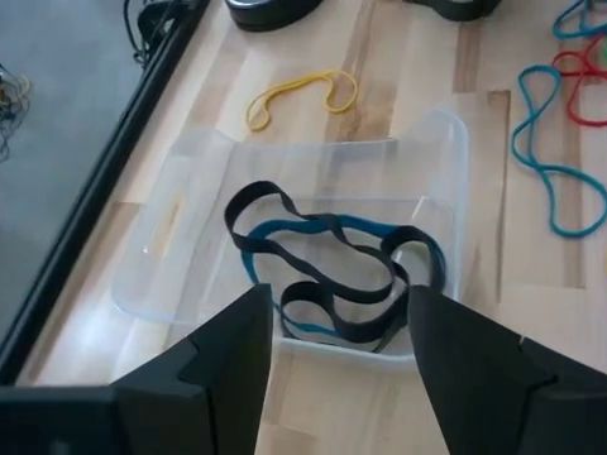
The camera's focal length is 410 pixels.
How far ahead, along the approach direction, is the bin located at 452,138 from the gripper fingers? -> 9 inches.
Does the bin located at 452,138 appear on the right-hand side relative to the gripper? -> Yep.
